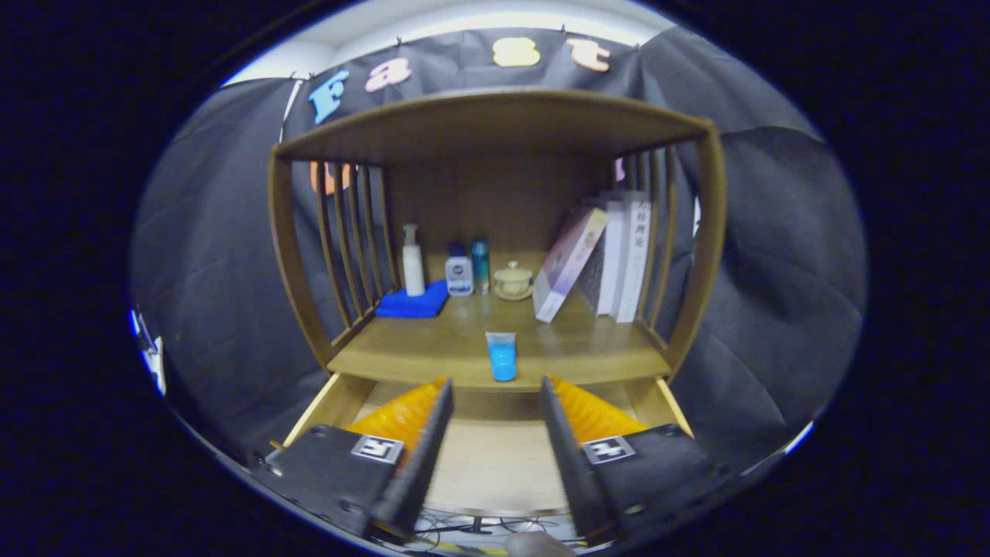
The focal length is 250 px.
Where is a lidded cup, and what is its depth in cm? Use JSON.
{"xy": [513, 280], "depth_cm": 51.1}
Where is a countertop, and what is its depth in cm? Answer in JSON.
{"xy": [433, 351], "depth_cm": 37.1}
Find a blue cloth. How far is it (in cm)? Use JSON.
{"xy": [413, 303], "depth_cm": 48.6}
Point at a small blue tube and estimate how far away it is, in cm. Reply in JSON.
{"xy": [502, 357], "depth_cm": 31.2}
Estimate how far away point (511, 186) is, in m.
0.514
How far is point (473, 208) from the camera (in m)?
0.535
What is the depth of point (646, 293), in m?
0.385
